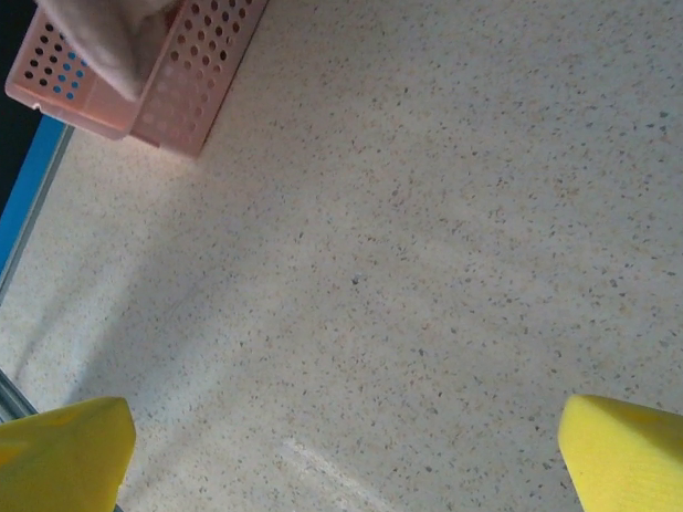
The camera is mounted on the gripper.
In this photo, of the point at x=564, y=115 and the point at x=347, y=274, the more distant one is the point at x=347, y=274.
Comparing the point at x=422, y=200 and the point at x=48, y=352, the more distant object is the point at x=48, y=352.
From where the picture was taken, the beige speckled table located at x=426, y=263 is about 30 centimetres away.
The distance from the beige speckled table located at x=426, y=263 to the point at x=347, y=274 is 6 centimetres.
